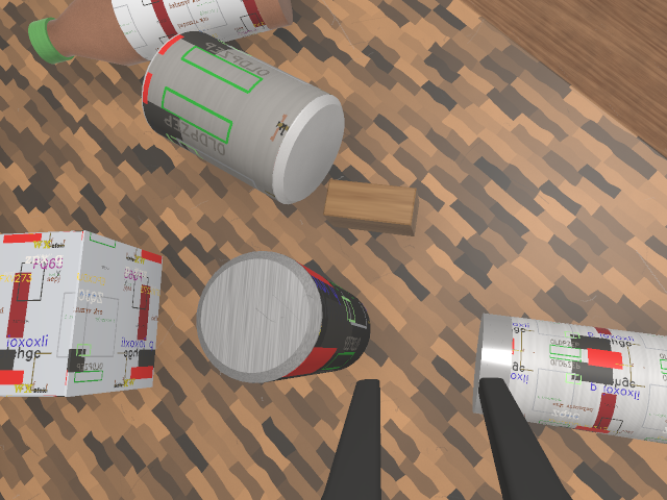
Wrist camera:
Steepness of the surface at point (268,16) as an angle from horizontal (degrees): 84
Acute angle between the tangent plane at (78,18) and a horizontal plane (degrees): 31
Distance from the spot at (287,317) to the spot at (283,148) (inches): 5
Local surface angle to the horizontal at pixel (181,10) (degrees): 47
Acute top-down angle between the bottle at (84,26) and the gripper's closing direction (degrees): 9
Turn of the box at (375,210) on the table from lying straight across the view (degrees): 10
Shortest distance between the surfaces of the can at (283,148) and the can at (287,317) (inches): 2
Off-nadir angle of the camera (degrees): 17
